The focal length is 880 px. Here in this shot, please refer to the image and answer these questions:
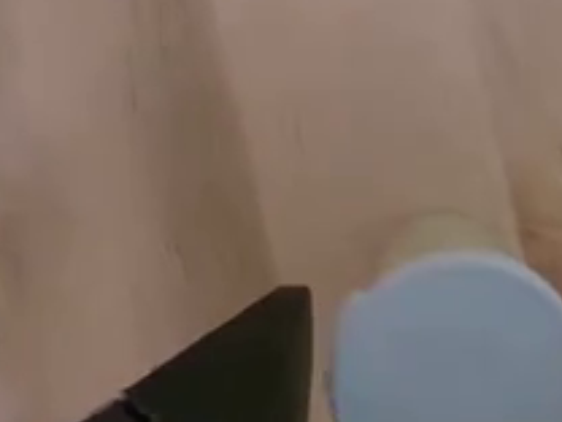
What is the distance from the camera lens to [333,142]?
5.67 inches

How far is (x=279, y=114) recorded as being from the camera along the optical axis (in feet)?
0.475

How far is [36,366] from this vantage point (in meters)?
0.155

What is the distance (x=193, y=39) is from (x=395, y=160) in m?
0.038

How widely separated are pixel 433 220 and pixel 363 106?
0.86 inches

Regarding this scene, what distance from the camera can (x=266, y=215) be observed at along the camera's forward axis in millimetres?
147

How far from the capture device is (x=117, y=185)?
150 mm

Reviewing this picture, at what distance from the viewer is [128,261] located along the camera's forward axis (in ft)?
0.495

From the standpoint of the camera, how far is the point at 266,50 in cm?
14.4

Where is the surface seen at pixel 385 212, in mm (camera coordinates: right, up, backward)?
(17, 0, -144)

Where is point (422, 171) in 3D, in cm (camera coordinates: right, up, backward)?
(2.4, 0.6, -14.2)

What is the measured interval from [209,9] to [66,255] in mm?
47

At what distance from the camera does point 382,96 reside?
14.2cm

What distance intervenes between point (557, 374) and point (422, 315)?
0.014 meters
